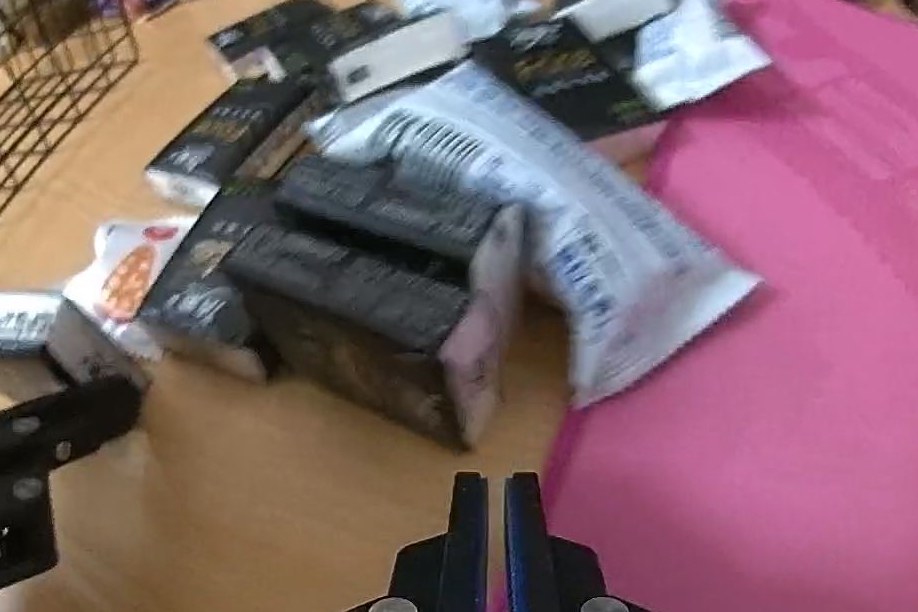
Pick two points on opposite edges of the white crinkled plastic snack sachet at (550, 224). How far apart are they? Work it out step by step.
True span ≈ 9.7 cm
Edge pixels: (412, 88), (677, 350)
Span in pixels = √((677 − 412)² + (350 − 88)²) = 373 px
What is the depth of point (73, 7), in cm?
37.8
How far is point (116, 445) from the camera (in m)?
0.161
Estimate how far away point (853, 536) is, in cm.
12.2
